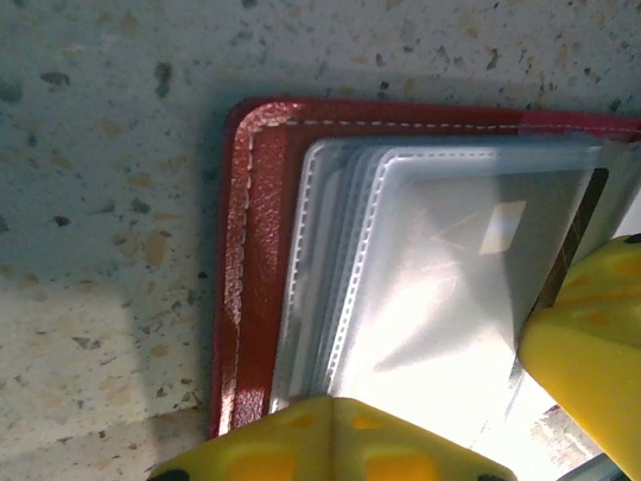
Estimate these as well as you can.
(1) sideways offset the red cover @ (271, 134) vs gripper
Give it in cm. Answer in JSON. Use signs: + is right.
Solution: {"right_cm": -0.8}
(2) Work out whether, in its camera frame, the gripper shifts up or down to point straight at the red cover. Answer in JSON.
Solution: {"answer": "up"}
